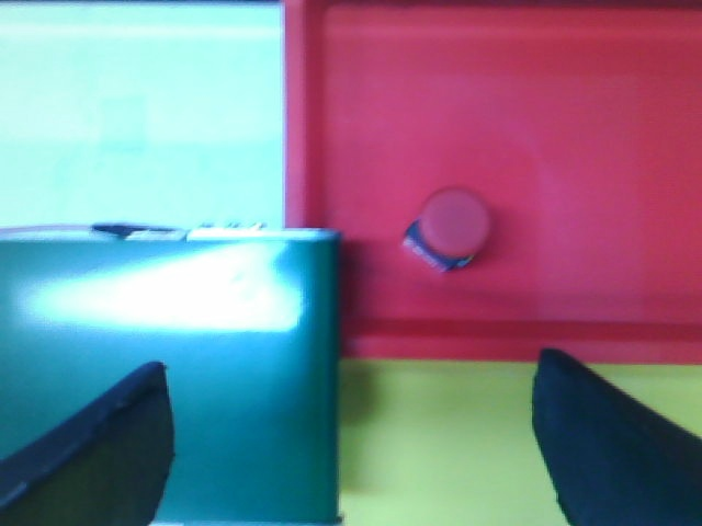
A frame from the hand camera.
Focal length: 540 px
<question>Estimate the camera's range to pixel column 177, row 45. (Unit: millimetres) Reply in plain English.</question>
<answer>Its depth is about 363 millimetres.</answer>
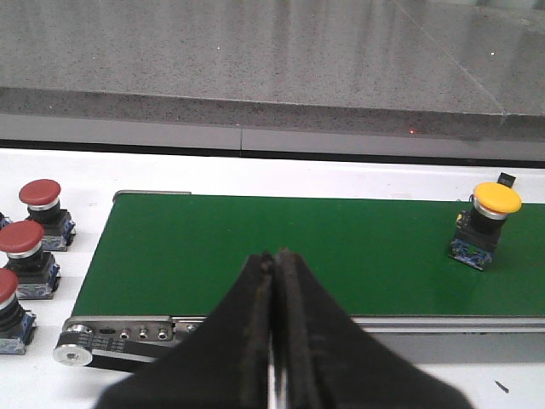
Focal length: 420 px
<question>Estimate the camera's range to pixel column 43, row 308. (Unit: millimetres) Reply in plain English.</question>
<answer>Its depth is about 404 millimetres.</answer>
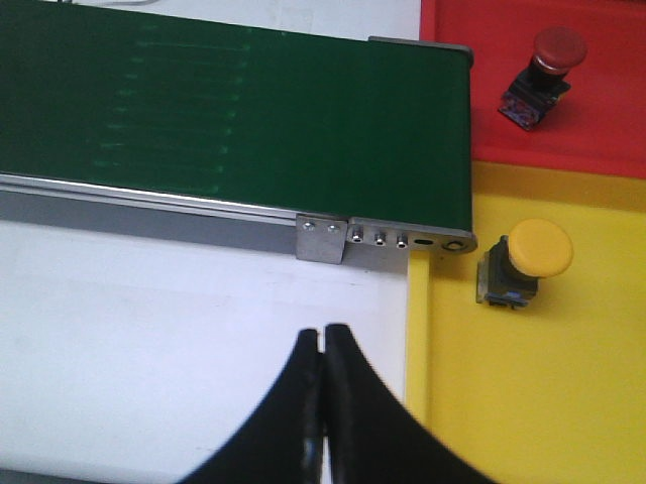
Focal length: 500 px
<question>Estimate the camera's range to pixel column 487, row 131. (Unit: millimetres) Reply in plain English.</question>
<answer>Its depth is about 425 millimetres.</answer>
